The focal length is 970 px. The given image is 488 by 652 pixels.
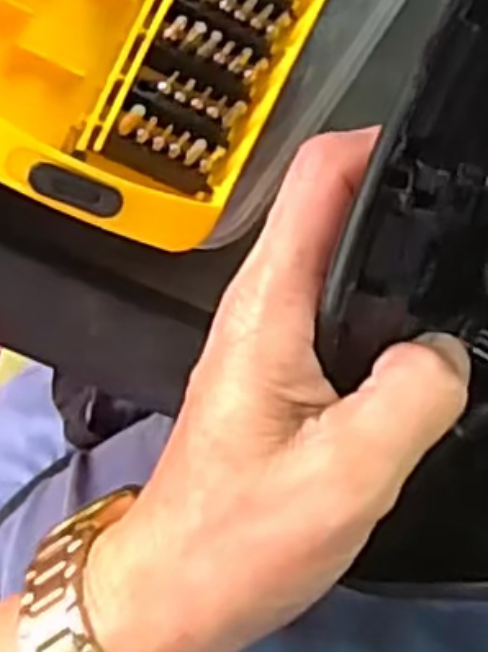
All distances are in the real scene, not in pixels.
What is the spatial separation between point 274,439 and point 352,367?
0.026 metres

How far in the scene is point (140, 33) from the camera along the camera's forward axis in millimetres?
275

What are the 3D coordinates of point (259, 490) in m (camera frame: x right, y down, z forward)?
(0.004, 0.036, 0.232)

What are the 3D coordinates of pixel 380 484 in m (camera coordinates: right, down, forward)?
(0.030, 0.034, 0.224)

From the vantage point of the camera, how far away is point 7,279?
334 mm

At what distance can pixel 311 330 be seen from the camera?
0.235 m

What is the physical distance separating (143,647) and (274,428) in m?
0.064

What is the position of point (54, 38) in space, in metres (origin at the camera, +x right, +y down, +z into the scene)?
(-0.056, -0.085, 0.279)

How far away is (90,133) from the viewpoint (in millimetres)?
281

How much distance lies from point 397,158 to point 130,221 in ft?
0.341

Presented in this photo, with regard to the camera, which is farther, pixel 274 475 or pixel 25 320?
pixel 25 320

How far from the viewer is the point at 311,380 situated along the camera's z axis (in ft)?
0.773

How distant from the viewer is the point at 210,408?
24.1 cm

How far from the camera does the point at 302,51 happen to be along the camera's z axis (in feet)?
0.939

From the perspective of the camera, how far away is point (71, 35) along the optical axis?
281 mm

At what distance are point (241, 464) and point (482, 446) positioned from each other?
0.106m

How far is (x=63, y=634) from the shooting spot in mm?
254

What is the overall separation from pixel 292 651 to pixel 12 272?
0.147 m

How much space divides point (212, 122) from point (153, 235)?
0.038 m
